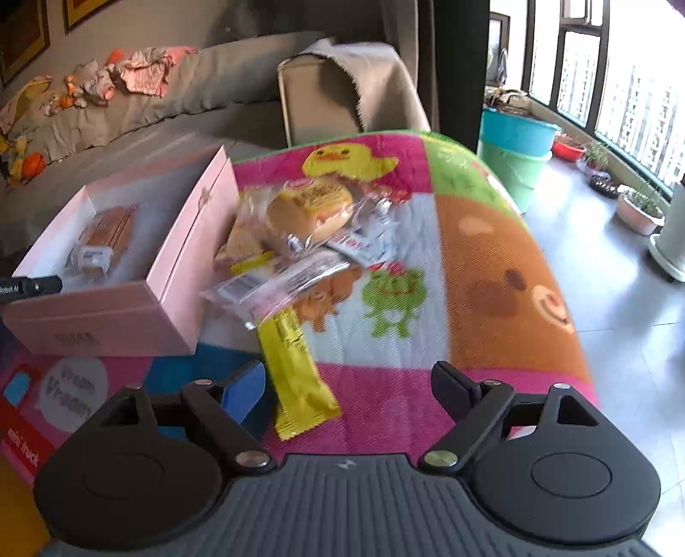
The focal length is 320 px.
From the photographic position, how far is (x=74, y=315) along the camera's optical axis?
0.157 m

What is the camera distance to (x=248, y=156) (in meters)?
0.654

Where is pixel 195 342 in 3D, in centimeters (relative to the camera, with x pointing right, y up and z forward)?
(-10.5, -3.6, 20.0)

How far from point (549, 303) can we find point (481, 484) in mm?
215

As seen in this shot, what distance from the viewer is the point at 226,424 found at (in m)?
0.068

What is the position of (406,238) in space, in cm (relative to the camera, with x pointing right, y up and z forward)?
(5.0, 4.5, 26.9)

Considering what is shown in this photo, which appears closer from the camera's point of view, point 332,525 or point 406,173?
point 332,525

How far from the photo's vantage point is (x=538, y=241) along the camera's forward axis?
1.169 m

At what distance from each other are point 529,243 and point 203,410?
308 millimetres

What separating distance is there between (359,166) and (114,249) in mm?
297

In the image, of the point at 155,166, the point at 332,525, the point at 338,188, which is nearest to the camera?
the point at 332,525

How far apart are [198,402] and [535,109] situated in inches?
140.29

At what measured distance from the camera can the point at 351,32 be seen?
0.923 metres

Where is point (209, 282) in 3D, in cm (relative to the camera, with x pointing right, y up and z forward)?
(-10.9, 0.6, 23.7)

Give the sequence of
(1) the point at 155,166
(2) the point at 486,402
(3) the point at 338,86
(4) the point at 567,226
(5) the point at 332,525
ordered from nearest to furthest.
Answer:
(5) the point at 332,525
(2) the point at 486,402
(1) the point at 155,166
(3) the point at 338,86
(4) the point at 567,226

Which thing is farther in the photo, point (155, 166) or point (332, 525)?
point (155, 166)

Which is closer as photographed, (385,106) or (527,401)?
(527,401)

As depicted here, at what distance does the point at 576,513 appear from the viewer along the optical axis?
0.033 metres

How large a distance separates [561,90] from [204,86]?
9.965 feet

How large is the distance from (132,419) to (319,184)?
21.8 cm

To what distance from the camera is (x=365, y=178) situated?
355 millimetres

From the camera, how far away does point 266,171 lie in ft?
1.251

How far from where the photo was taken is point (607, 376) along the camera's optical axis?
2.369ft
